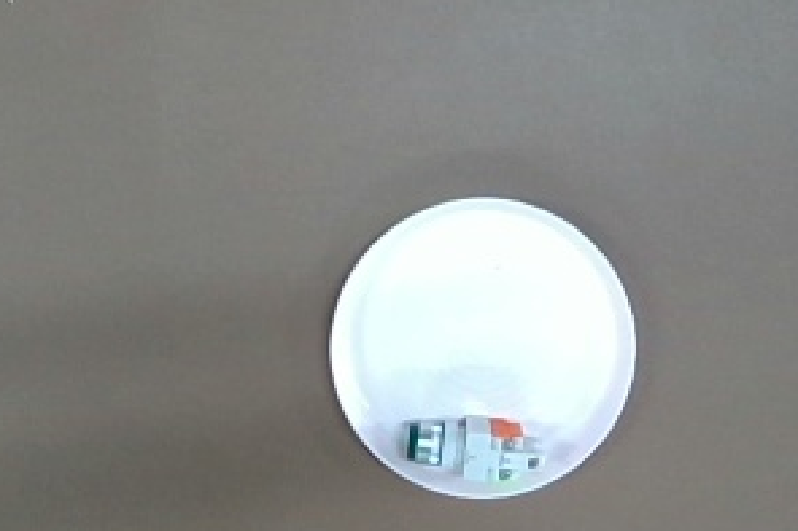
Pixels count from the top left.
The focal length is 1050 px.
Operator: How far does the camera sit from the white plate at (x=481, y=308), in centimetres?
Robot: Approximately 64.4 cm.
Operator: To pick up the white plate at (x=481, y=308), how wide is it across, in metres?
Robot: Probably around 0.183 m.
